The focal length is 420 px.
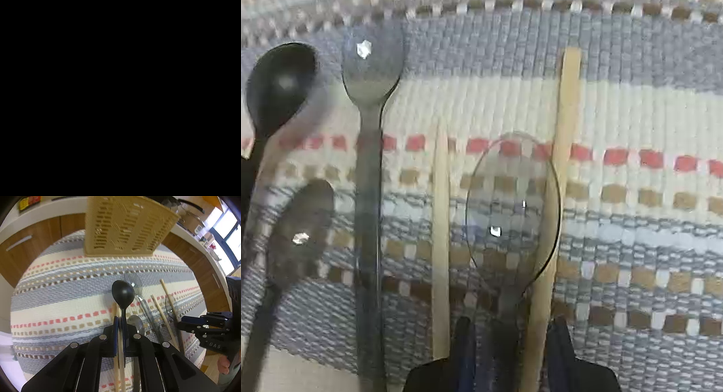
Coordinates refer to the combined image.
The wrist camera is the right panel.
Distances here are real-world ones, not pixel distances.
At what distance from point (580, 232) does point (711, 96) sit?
0.075m

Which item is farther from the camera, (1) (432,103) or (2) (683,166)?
(1) (432,103)

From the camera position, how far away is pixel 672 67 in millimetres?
149

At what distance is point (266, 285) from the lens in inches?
6.63

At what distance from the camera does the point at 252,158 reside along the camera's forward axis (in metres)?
0.163

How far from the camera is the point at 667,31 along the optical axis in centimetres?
15.3

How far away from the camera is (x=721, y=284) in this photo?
0.123m

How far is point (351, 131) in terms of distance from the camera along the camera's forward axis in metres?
0.179

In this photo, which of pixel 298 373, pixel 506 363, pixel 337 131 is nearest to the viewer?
pixel 506 363

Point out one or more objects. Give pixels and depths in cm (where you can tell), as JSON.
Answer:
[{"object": "clear spoon", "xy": [510, 204]}, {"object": "chopstick", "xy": [566, 112], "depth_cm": 15.4}, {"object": "black spoon", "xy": [276, 81], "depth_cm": 16.1}]

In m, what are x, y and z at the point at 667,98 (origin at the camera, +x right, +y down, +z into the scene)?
(0.070, -0.038, 0.145)

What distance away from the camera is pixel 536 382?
131 mm

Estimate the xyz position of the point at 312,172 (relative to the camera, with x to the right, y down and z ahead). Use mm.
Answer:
(-77, -12, 179)

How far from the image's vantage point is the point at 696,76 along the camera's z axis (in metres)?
0.145

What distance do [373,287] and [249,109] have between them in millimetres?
97

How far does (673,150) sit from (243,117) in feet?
0.705

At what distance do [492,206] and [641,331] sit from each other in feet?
0.224

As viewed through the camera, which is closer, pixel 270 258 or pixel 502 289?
pixel 502 289
